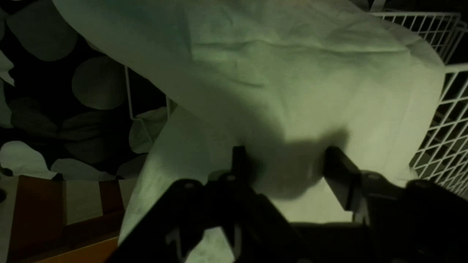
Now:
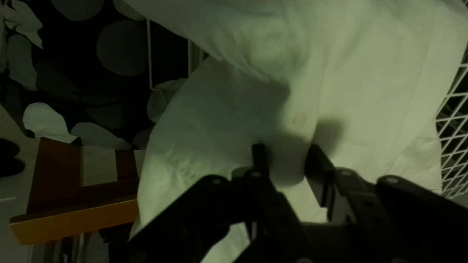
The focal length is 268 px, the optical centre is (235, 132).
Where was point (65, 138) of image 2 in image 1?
[45, 175]
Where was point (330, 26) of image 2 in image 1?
[296, 102]
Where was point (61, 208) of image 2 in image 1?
[44, 253]
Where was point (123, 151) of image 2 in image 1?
[107, 182]
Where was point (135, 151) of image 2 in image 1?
[120, 181]
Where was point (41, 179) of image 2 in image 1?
[21, 222]
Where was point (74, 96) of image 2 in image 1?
[52, 133]
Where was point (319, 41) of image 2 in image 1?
[286, 118]
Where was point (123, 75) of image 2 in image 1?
[101, 109]
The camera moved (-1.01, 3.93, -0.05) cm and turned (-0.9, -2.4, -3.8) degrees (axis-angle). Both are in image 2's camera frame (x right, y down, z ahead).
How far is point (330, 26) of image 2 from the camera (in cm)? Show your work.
Same point in image 1: (296, 102)
Lens distortion: small
Without the rotation = (296, 102) rotated by (0.9, 2.4, 3.8) degrees = (310, 102)
Disparity in y = 102 - 26 = 76 px
Pixels from centre = 102 - 132 = -30 px
Depth = (focal length × move down - pixels from centre × move ahead) / disparity = (268 × 3.93 - (-30) × (-0.05)) / 76 = (1053.24 - 1.5) / 76 = 1051.74 / 76 = 13.8 cm
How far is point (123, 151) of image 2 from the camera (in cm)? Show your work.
Same point in image 1: (107, 182)
Lens distortion: small
Without the rotation = (107, 182) rotated by (0.9, 2.4, 3.8) degrees = (118, 169)
Disparity in y = 169 - 151 = 18 px
Pixels from centre = 169 - 132 = 37 px
Depth = (focal length × move down - pixels from centre × move ahead) / disparity = (268 × 3.93 - 37 × (-0.05)) / 18 = (1053.24 - (-1.85)) / 18 = 1055.09 / 18 = 58.6 cm
